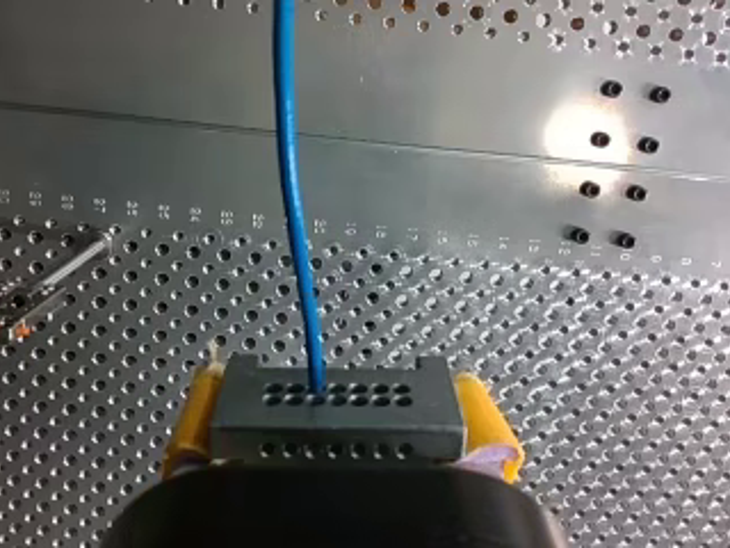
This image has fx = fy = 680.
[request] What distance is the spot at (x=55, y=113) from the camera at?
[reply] 41.5 centimeters
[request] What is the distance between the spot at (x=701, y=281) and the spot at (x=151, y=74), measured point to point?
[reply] 37.5 centimeters
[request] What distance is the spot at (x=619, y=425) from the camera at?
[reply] 49.4 centimeters
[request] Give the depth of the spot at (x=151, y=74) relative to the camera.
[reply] 41.0 centimeters
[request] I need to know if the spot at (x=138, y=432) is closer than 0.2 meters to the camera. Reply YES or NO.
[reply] NO
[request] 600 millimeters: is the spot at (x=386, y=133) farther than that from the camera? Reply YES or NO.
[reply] NO
